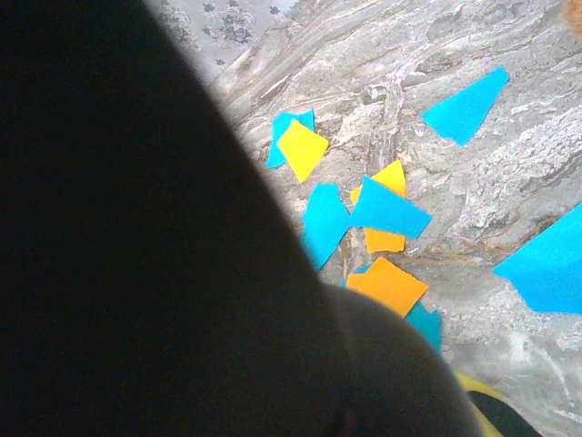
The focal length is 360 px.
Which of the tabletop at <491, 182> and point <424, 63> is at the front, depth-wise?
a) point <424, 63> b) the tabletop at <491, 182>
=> b)
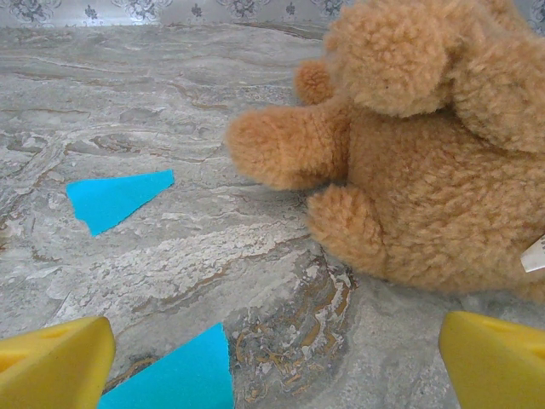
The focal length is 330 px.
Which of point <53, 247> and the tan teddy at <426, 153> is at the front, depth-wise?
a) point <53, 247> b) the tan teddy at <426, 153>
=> b)
